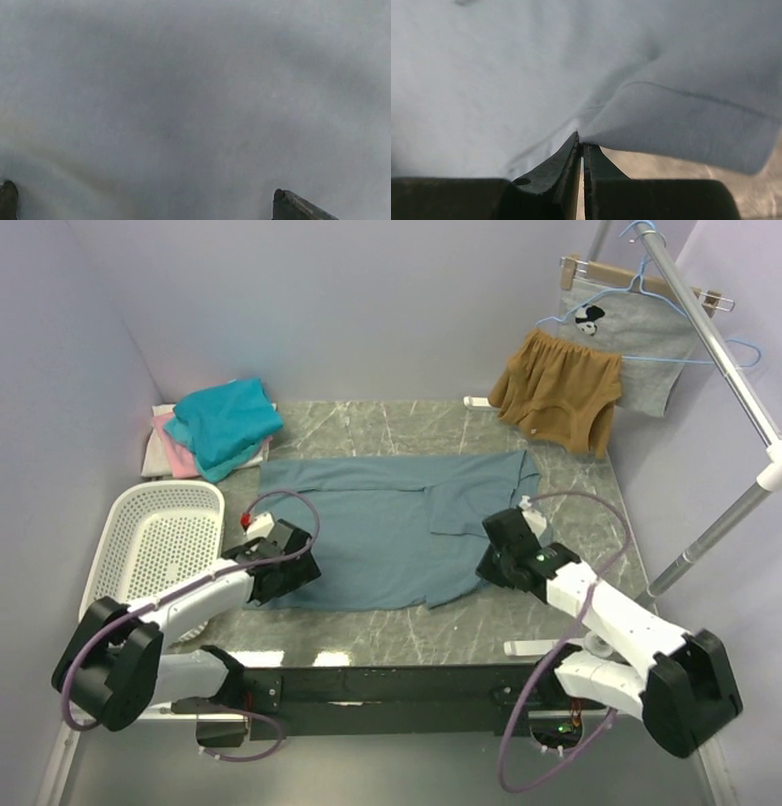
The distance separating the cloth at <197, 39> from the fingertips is 0.055 m.
